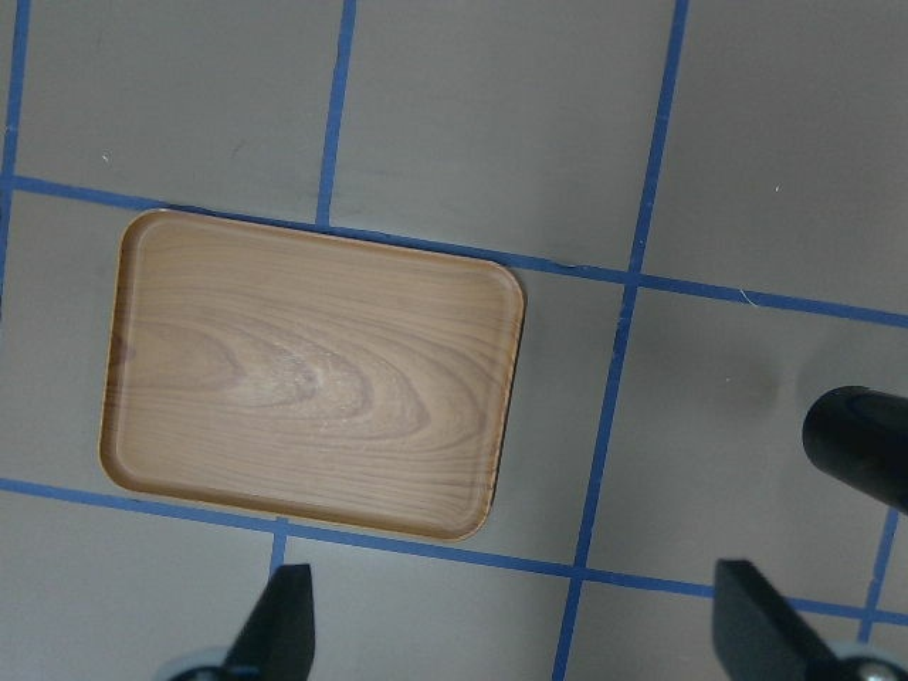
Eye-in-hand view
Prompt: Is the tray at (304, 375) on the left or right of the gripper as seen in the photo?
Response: left

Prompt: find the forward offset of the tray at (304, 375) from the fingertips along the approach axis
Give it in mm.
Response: 356

